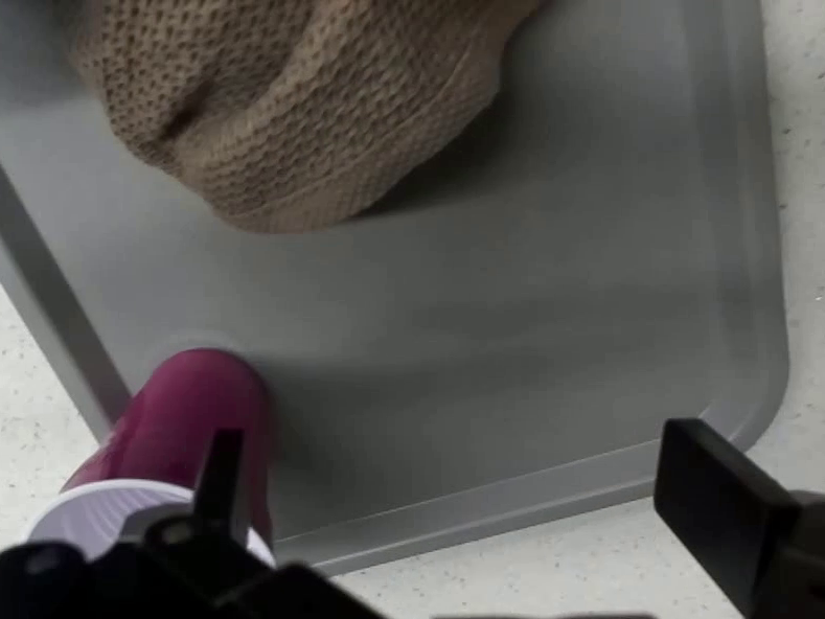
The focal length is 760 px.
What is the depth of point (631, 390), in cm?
35.7
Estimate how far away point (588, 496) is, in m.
0.373
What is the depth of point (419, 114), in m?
0.222
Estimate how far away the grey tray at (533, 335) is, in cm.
31.9
